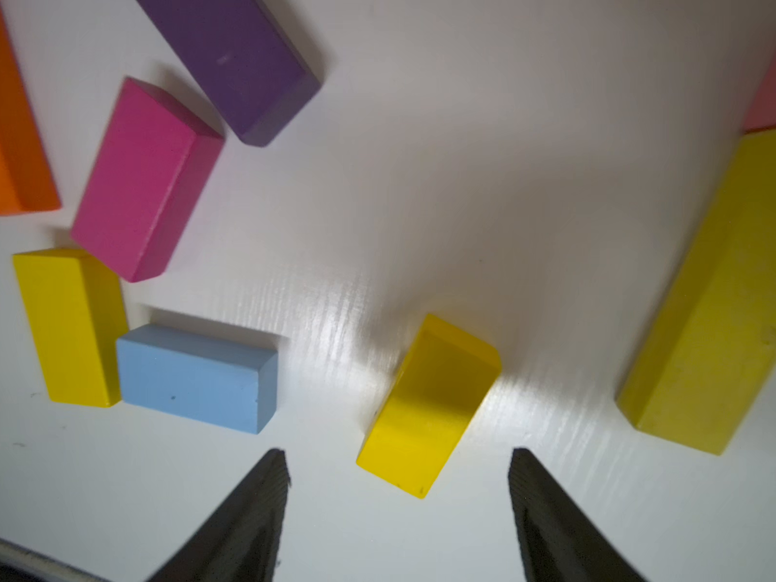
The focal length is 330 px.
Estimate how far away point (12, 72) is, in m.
0.117
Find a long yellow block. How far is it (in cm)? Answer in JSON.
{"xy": [739, 288], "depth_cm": 9.8}
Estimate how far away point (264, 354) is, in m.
0.133
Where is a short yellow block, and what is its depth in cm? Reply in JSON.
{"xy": [428, 404], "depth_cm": 11.8}
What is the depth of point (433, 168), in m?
0.112
